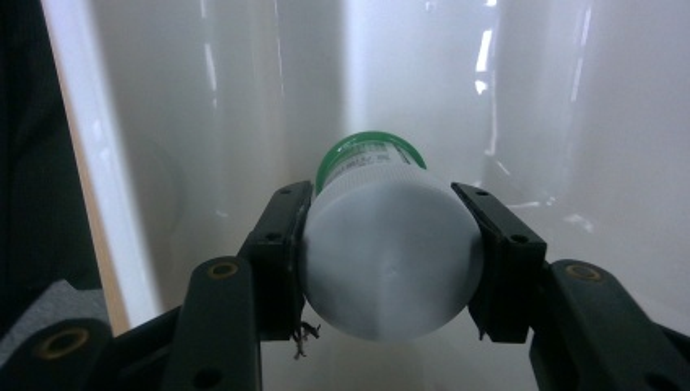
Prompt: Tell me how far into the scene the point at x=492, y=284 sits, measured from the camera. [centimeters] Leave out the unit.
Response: 7.6

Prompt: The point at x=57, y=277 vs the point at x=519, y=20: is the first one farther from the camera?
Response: yep

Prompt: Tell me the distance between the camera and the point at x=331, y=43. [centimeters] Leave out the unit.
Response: 17.1

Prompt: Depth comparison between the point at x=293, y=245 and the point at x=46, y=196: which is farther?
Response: point at x=46, y=196

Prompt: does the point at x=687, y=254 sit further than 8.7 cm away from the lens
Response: yep

